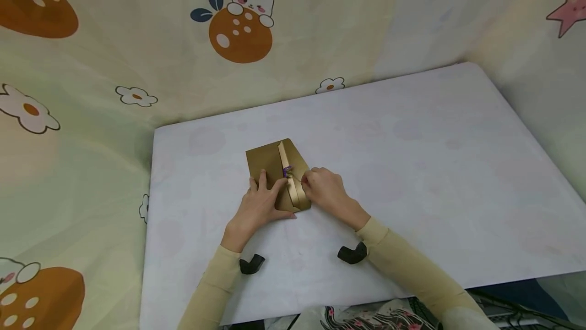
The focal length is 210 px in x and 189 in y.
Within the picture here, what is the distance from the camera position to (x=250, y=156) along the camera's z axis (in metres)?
0.595

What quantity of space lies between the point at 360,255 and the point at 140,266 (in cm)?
50.4

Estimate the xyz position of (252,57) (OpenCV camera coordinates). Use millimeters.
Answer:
(-91, -277, 497)

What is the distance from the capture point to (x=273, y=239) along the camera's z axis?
0.507 metres

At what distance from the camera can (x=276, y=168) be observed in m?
0.559

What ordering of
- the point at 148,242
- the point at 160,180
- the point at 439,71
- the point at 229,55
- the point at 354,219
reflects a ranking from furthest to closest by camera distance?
the point at 439,71, the point at 160,180, the point at 148,242, the point at 229,55, the point at 354,219

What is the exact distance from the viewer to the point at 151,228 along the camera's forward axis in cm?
55.4

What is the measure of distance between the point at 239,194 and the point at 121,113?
15.10 inches

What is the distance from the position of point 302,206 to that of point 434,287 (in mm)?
289

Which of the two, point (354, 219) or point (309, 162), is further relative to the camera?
point (309, 162)

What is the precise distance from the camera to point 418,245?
44.4 centimetres

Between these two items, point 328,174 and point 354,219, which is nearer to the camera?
point 354,219

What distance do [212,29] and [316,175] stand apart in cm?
39.7

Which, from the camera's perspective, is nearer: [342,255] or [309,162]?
[342,255]

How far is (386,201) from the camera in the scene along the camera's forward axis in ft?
1.614

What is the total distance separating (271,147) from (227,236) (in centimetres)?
27.9

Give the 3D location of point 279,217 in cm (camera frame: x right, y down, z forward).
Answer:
(-2.8, 13.5, 49.1)

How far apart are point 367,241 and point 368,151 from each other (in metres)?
0.256

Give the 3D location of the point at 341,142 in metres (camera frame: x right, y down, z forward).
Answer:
(0.133, -0.064, 0.571)

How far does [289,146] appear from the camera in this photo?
1.886ft

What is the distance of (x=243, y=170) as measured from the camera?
584 mm

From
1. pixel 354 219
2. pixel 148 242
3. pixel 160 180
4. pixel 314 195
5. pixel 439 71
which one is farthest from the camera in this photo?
pixel 439 71

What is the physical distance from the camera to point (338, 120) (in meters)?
0.601
